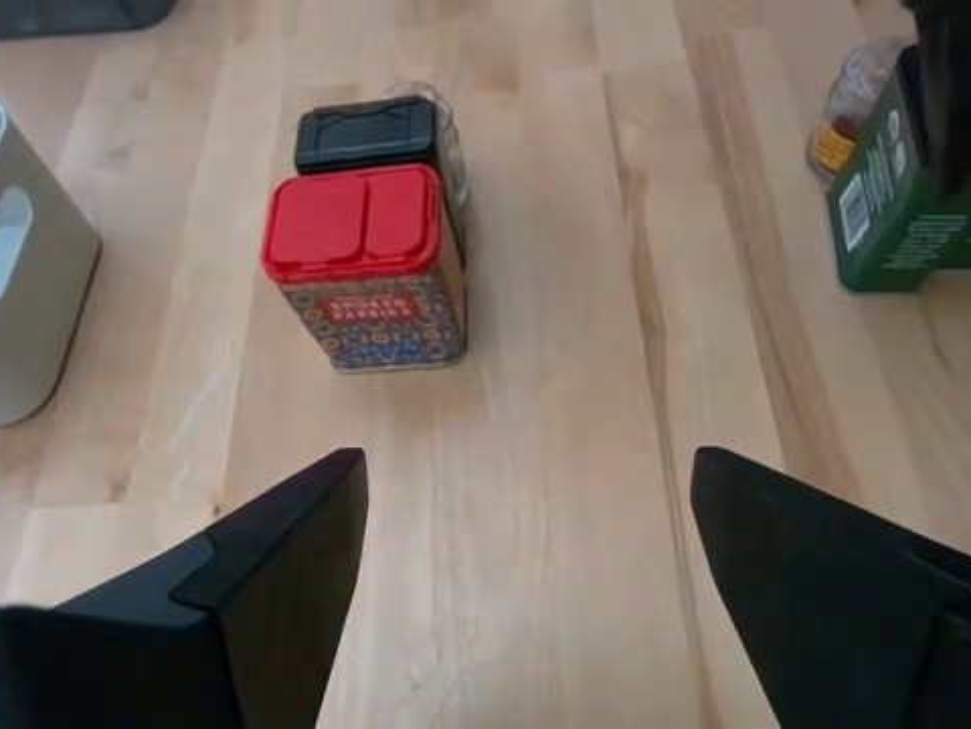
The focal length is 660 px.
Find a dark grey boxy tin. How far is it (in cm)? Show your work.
Pixel: (369, 134)
Edges: (297, 137), (440, 130)
Apparent size = √((440 - 297)² + (137 - 130)²) = 143 px
Physical size ≈ 5.7 cm
Depth = focal length × physical size / apparent size = 660 × 5.7 / 143 = 26.3 cm
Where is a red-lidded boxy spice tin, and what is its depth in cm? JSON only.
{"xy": [367, 268], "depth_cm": 23.1}
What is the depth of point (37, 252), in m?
0.308
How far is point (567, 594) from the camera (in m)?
0.245
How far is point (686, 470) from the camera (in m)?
0.260
